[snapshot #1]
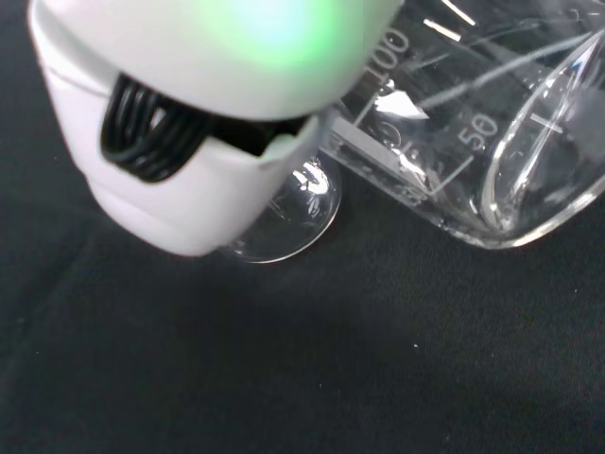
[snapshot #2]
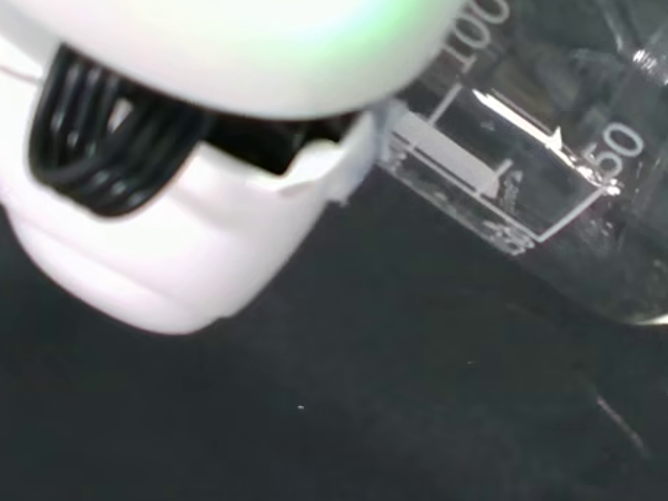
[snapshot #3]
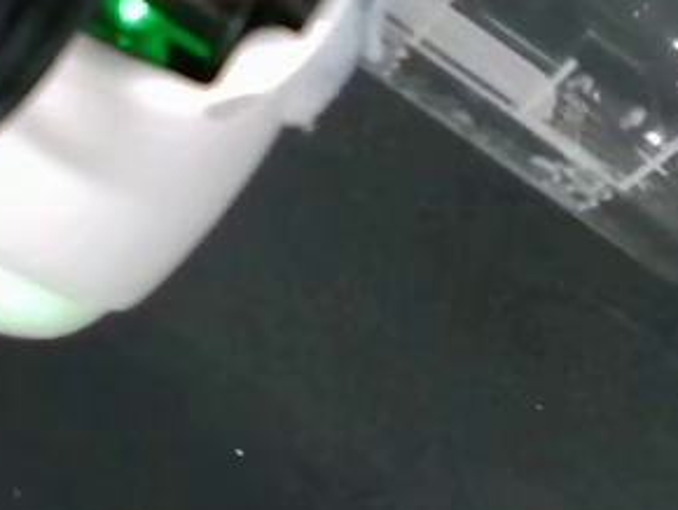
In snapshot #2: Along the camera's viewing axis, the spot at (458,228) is 28.6 cm out.
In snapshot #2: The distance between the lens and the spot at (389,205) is 28.8 cm.
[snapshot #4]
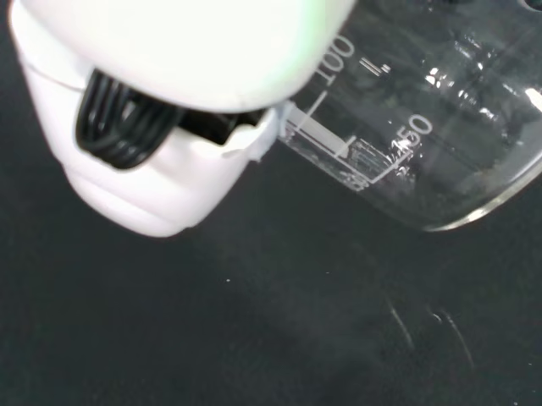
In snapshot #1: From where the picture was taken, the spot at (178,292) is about 23.3 cm away.
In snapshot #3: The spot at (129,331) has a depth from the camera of 23.1 cm.
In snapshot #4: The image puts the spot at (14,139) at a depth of 22.4 cm.
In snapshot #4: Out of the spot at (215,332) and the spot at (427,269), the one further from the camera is the spot at (427,269).
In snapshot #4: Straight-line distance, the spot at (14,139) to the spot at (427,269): 21.2 cm.
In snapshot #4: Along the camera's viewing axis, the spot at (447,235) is 29.1 cm out.
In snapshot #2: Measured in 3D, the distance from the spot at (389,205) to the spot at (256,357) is 6.5 cm.
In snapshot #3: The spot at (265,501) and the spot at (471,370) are 4.2 cm apart.
